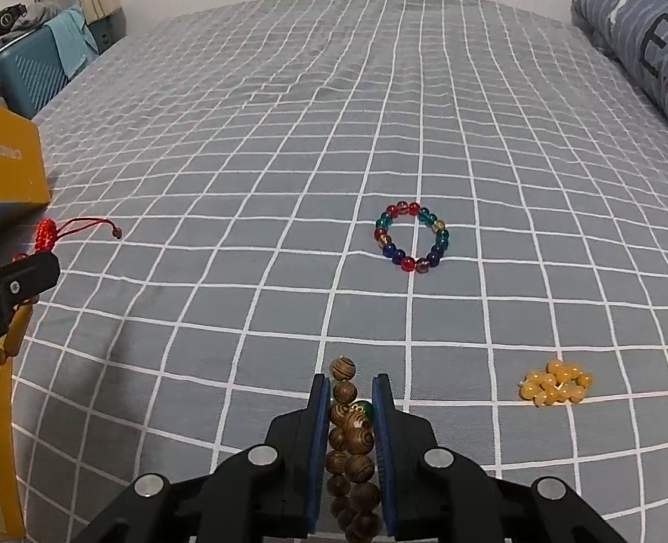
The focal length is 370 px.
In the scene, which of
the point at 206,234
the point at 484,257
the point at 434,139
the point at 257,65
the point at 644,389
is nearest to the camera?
the point at 644,389

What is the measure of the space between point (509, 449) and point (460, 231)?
168 mm

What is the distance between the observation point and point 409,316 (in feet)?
0.734

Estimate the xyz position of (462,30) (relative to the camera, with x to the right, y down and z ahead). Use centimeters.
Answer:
(27.4, -54.3, 65.6)

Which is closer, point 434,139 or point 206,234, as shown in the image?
point 206,234

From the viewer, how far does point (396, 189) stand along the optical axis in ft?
1.039

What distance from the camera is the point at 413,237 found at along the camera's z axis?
273 millimetres

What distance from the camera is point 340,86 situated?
501 millimetres

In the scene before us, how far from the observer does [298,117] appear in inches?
17.16

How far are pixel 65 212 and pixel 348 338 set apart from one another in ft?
1.232

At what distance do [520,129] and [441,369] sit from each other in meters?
0.366

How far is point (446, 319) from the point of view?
0.219 m

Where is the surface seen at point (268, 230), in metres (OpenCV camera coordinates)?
(-0.052, -0.033, 0.289)

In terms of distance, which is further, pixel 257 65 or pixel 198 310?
pixel 257 65

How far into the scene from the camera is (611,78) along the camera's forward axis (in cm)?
55.5

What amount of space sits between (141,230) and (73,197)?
0.575ft

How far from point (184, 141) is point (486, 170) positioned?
36.1 cm

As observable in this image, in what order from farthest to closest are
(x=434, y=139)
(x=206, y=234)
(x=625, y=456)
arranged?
(x=434, y=139) > (x=206, y=234) > (x=625, y=456)

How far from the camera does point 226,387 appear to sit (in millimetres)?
198

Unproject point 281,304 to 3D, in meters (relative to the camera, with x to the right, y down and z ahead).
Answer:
(-0.034, 0.021, 0.236)

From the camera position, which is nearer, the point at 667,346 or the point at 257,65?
the point at 667,346

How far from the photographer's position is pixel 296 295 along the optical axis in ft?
0.789

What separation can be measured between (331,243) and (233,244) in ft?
0.252
